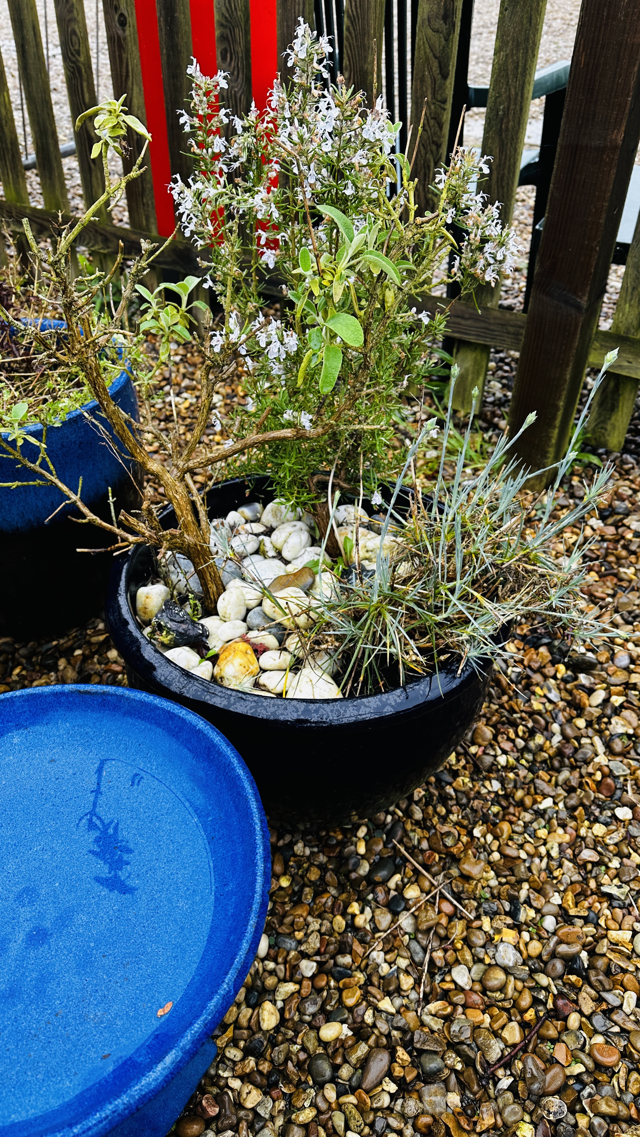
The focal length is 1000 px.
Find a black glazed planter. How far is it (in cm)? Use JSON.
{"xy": [303, 730], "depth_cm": 99.0}
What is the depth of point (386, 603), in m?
1.091
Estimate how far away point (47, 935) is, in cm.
84.6
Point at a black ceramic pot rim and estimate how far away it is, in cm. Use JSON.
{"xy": [260, 703], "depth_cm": 99.9}
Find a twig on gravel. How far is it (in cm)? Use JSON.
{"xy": [425, 970], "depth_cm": 112.4}
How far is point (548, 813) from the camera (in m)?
1.289
